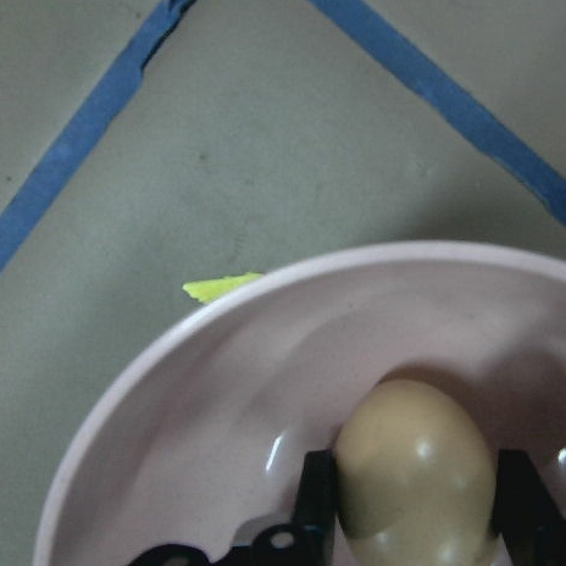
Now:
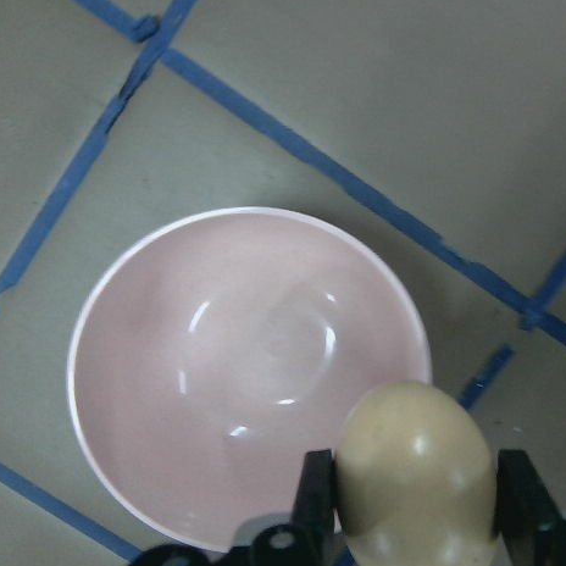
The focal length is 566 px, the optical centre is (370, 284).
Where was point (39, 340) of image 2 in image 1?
[1, 413]
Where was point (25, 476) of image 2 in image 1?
out of view
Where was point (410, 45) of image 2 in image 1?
out of view
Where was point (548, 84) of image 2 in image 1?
out of view
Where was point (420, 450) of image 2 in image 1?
moved
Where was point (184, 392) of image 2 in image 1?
hidden
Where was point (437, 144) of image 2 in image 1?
out of view
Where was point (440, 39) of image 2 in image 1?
out of view
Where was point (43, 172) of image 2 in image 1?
[26, 127]
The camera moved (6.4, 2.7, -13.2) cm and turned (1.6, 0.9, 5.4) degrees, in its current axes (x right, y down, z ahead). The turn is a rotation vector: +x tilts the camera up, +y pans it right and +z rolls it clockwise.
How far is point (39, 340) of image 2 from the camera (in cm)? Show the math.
Same point in image 1: (1, 413)
Lens distortion: small
Without the rotation = (1, 413) rotated by (-1.6, -0.9, -5.4) degrees = (0, 466)
Disparity in y = 466 - 340 = 126 px
Pixels from centre = 466 - 284 = 182 px
Depth = (focal length · move down - pixels from centre · move ahead) / disparity = (566 · 2.7 - 182 · (-13.2)) / 126 = (1528.2 - (-2402.4)) / 126 = 3930.6 / 126 = 31.2 cm
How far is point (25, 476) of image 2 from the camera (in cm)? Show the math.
Same point in image 1: out of view, so can't triangulate
Depth ≈ 32.3 cm
